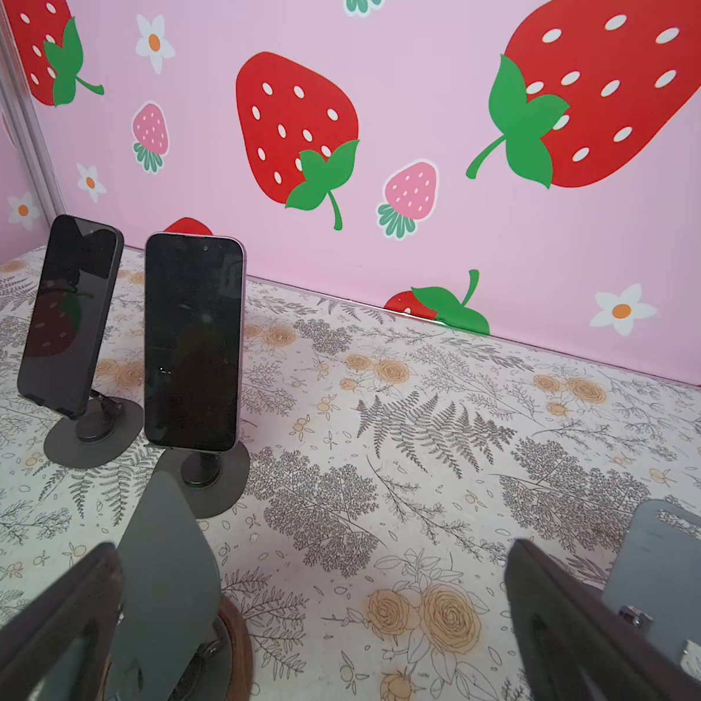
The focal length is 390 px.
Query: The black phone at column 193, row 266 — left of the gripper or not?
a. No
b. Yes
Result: b
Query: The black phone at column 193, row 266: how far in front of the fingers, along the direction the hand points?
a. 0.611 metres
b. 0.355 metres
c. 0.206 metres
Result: c
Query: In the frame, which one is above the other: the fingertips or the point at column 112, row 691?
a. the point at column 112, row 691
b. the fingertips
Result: b
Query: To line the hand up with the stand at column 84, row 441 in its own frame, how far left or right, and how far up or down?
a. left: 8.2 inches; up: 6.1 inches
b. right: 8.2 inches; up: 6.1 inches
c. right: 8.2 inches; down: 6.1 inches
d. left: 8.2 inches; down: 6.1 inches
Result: d
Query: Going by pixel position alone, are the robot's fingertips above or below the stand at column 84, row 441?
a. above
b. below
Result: b
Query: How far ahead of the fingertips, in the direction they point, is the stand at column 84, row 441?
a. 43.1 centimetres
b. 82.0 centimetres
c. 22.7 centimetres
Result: c
